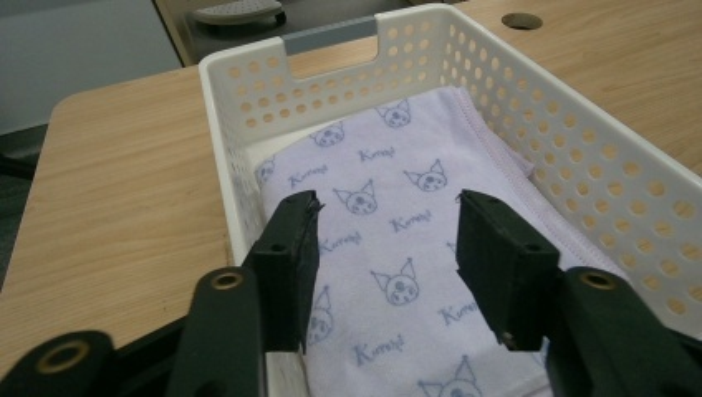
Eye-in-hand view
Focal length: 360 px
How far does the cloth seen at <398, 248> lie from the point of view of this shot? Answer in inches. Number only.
8.5
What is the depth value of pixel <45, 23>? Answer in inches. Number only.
40.7
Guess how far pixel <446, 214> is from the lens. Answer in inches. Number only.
9.1
